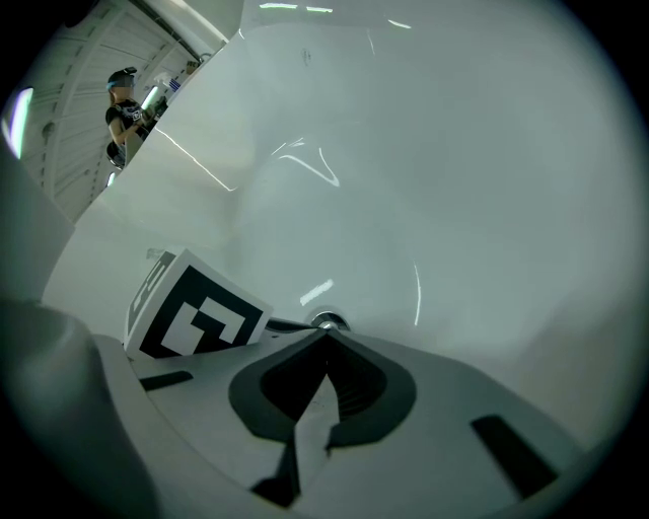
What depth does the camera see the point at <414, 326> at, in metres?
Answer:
0.139m
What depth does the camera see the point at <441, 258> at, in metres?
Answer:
0.140m
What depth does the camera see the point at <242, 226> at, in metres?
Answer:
0.442m
